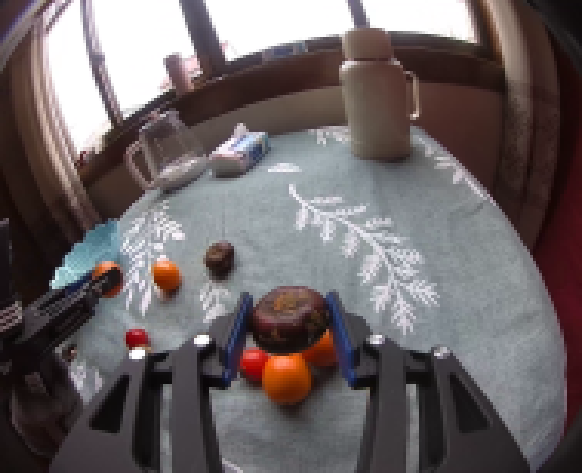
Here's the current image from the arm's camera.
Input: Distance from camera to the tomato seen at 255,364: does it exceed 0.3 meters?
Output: no
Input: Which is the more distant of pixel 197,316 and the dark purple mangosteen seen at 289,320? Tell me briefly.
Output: Pixel 197,316 is the more distant one.
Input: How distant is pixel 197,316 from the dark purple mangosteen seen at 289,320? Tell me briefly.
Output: The distance is about 0.166 meters.
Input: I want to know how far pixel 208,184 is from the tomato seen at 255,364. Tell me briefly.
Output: Around 0.390 meters, point to point.
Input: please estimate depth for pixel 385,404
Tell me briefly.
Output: I'd say 0.044 meters.
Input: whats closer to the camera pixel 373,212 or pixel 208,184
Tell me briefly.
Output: That would be pixel 373,212.
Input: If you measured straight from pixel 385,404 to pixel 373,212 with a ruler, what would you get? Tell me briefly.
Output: About 0.243 meters, straight-line.
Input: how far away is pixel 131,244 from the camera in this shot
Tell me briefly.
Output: It's 0.368 meters away.
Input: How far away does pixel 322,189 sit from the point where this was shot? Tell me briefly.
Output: It's about 0.322 meters away.
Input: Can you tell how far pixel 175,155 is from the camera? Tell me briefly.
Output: About 0.480 meters.
